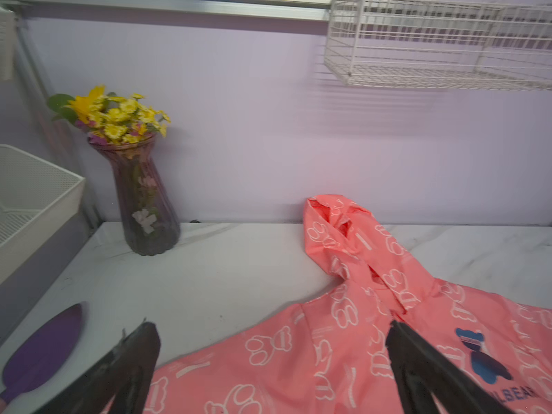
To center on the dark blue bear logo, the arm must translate right.
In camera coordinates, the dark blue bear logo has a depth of 33.0 cm.
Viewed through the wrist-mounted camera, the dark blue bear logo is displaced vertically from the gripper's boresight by 25.6 cm down.
